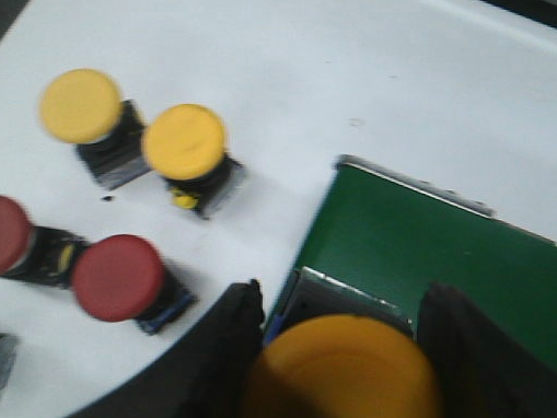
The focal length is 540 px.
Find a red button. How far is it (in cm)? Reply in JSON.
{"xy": [119, 274], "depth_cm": 23.5}
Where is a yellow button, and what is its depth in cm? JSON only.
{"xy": [81, 102], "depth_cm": 25.7}
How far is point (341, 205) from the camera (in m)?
0.26
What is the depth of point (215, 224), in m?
0.32
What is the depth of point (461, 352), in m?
0.10
